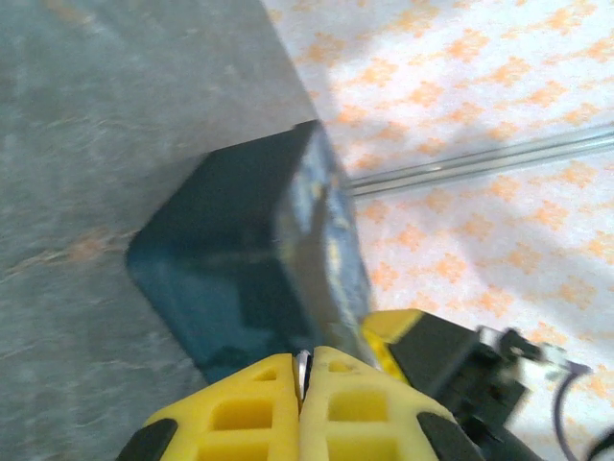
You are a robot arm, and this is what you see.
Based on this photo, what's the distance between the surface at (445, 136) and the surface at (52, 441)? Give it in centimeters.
71.4

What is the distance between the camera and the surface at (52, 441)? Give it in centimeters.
12.4

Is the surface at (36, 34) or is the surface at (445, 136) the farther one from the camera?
surface at (445, 136)

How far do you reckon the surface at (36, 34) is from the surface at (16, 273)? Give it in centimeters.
9.2

